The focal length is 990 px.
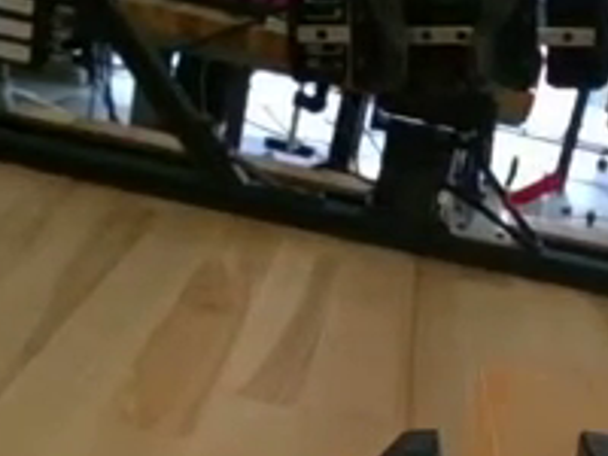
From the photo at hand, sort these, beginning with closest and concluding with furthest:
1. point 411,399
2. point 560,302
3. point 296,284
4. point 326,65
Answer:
point 411,399 < point 326,65 < point 296,284 < point 560,302

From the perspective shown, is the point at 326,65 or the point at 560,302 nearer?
the point at 326,65

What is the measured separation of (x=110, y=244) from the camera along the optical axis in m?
0.66

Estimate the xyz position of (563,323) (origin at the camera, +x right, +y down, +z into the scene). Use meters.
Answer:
(0.182, 0.066, 0.675)

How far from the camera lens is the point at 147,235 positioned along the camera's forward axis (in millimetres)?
683

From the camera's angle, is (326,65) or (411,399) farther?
(326,65)

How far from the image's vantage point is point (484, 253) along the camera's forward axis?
75.3 centimetres

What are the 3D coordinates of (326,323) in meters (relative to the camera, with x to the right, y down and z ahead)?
(0.015, 0.058, 0.600)

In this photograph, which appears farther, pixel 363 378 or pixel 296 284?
pixel 296 284

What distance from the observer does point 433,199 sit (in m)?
0.75

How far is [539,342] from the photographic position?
629mm

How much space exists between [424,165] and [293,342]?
0.24 m

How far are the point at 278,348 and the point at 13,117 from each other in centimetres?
36.6

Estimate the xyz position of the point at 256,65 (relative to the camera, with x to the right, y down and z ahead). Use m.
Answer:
(-0.075, -0.279, 1.779)

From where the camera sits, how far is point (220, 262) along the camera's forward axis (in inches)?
26.15

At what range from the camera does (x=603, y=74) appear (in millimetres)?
555

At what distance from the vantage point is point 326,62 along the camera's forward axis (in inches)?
23.16

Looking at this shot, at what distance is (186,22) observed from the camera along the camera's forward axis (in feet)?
5.92

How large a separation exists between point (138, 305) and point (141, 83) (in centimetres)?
23.1

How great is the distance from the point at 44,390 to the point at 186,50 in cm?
140.8

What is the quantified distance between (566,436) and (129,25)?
46.4cm

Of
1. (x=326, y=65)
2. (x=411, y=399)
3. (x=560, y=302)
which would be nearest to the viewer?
(x=411, y=399)

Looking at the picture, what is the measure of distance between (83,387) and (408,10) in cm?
27.4
